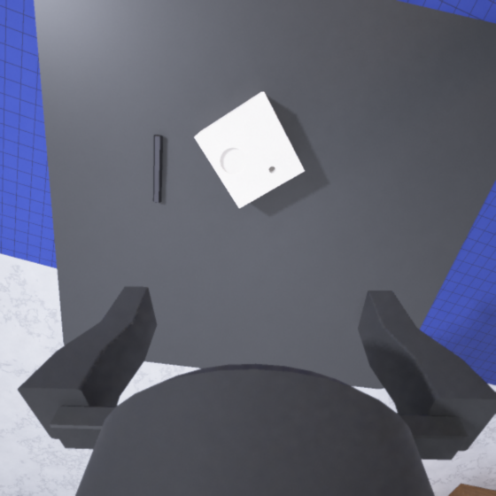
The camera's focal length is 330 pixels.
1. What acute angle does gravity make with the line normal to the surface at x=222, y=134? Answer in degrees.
0°
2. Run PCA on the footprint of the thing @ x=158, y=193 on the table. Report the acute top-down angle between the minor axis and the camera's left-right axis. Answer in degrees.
10°
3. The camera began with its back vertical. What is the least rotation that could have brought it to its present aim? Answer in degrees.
64°
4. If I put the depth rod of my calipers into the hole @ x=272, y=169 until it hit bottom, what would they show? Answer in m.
0.009 meters
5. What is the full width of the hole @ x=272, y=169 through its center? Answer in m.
0.006 meters
